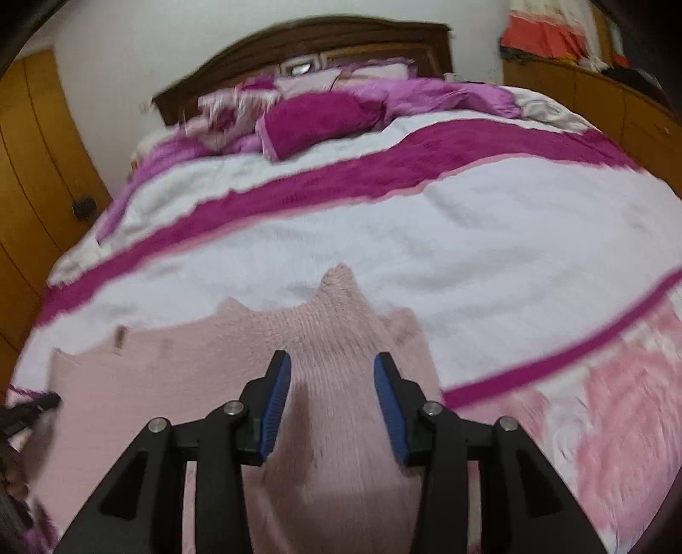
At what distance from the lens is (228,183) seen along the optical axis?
0.445 meters

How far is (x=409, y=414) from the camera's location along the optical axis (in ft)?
0.251

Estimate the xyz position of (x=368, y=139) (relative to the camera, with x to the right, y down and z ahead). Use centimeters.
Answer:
(6.9, -27.1, 40.7)

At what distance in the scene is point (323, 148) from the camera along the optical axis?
1.407 feet

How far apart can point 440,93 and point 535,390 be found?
1.722 feet

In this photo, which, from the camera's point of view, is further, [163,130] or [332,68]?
[163,130]

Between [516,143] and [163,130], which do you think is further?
[163,130]

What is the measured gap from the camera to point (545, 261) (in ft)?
0.422

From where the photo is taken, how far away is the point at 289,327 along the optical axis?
16.4cm

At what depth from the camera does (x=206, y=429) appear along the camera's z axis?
6.5cm

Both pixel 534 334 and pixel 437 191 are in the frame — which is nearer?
pixel 534 334

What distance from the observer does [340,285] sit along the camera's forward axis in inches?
6.71

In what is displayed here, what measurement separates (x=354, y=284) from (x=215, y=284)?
0.137 metres

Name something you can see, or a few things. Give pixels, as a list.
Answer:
- dark wooden headboard [298, 38]
- wooden cabinet [597, 93]

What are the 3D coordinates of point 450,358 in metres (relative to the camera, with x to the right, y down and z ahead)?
(0.067, 0.037, 0.131)

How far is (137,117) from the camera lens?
4.133 ft

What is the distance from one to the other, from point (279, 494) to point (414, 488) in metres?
0.066

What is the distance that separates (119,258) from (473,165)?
60.8cm
